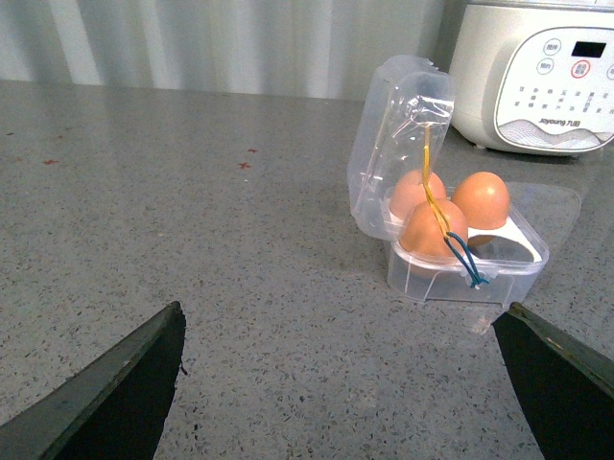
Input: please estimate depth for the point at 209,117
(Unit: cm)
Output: Roughly 58.2 centimeters.
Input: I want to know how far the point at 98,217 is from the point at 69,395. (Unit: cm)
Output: 28.8 centimeters or so.
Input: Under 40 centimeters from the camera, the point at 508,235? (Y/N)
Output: Y
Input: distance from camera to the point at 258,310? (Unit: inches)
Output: The point at 258,310 sits about 9.2 inches away.
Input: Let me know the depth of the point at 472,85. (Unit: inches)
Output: Around 18.7 inches.
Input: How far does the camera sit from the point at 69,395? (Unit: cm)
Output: Its depth is about 6.6 centimeters.
